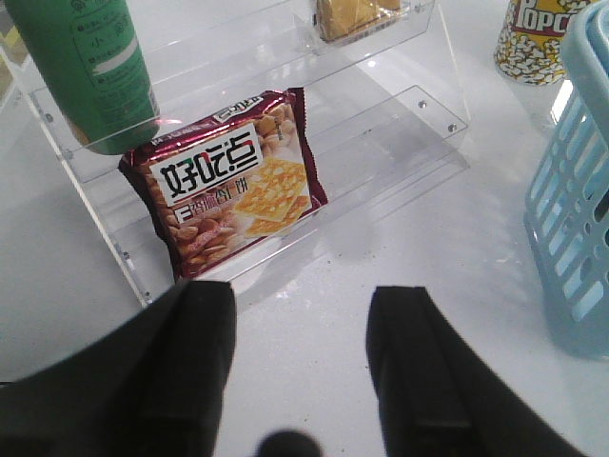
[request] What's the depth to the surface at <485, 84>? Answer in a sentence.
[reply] The range from the camera to the surface at <485, 84> is 56.1 cm.
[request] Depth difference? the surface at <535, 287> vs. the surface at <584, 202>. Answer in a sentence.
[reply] The extra depth of the surface at <535, 287> over the surface at <584, 202> is 7.1 cm.
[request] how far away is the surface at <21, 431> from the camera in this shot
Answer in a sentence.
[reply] The distance from the camera to the surface at <21, 431> is 6.1 cm.
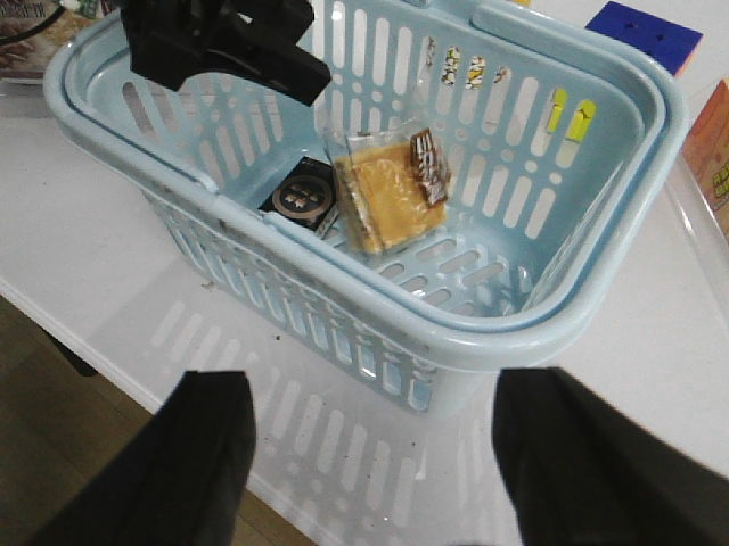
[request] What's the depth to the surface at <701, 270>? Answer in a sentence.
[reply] The range from the camera to the surface at <701, 270> is 46.3 cm.
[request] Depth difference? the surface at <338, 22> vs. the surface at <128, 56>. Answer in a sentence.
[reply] The extra depth of the surface at <338, 22> over the surface at <128, 56> is 7.8 cm.
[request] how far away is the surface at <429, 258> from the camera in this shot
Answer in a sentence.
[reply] The distance from the camera to the surface at <429, 258> is 45.7 cm.
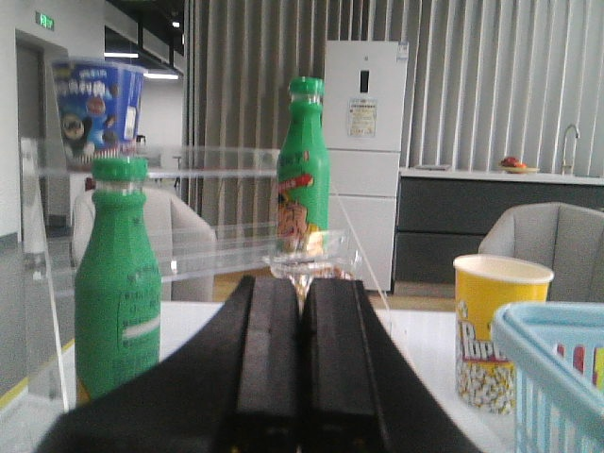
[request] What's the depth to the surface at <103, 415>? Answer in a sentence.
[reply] The range from the camera to the surface at <103, 415> is 6.4 cm.
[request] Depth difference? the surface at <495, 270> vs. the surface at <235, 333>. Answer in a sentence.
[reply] The extra depth of the surface at <495, 270> over the surface at <235, 333> is 54.8 cm.
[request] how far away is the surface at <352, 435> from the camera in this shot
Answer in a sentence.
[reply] The distance from the camera to the surface at <352, 435> is 6.8 cm.
